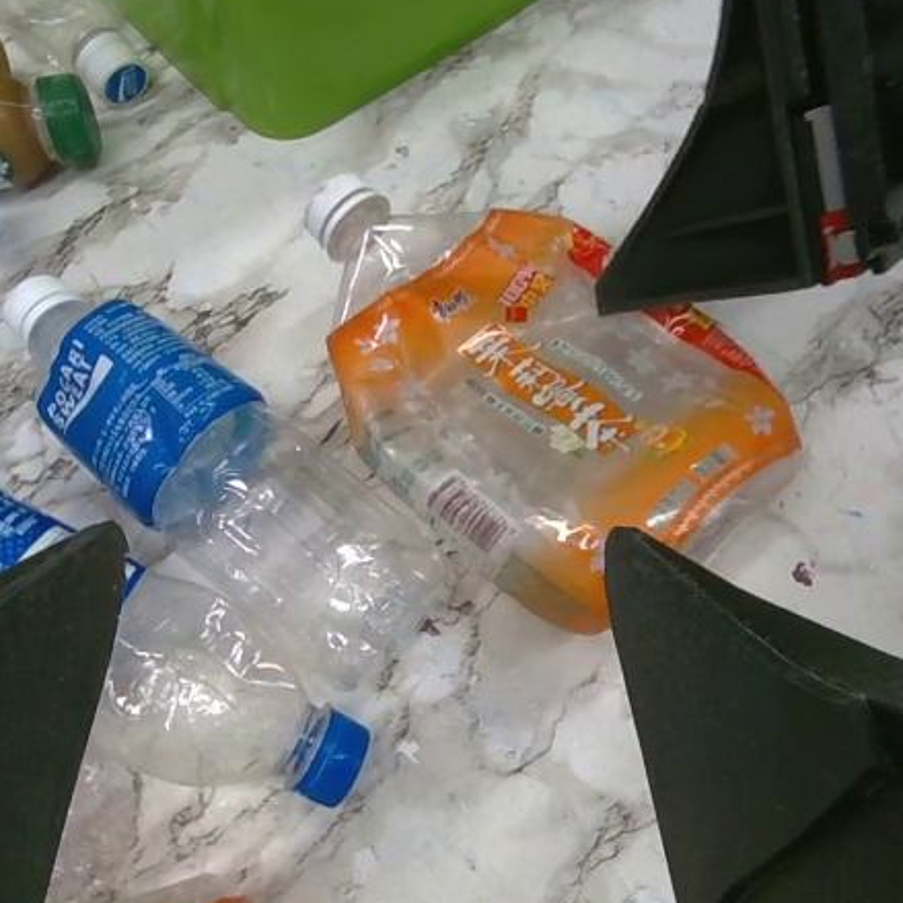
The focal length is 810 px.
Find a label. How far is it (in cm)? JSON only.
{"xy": [130, 393], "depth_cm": 28.7}
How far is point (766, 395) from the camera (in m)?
0.261
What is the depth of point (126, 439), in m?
0.285
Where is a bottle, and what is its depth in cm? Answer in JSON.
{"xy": [212, 470], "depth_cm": 28.9}
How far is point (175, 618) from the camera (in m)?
0.267
